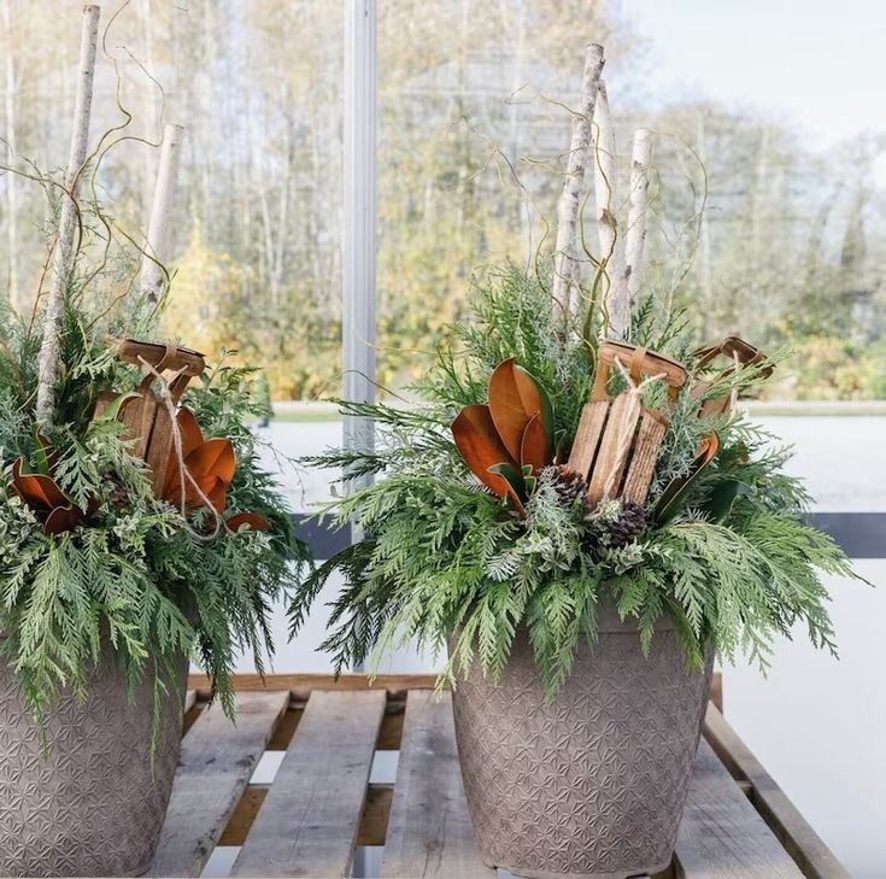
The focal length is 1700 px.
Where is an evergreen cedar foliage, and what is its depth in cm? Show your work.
Location: (561, 540)
Endpoints: (329, 507), (835, 545)
Span in the image = sqrt((835 - 329)**2 + (545 - 507)**2) = 507 px
Real span ~ 73.2 cm
Depth = focal length * real span / span in the image = 1700 * 73.2 / 507 = 245.4 cm
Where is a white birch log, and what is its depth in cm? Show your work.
Location: (573, 193)
Endpoints: (558, 321), (592, 44)
Span in the image = sqrt((592 - 558)**2 + (321 - 44)**2) = 279 px
Real span ~ 43.0 cm
Depth = focal length * real span / span in the image = 1700 * 43.0 / 279 = 262.0 cm
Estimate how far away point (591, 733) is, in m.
2.402
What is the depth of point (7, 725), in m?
2.342
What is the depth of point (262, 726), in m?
3.198
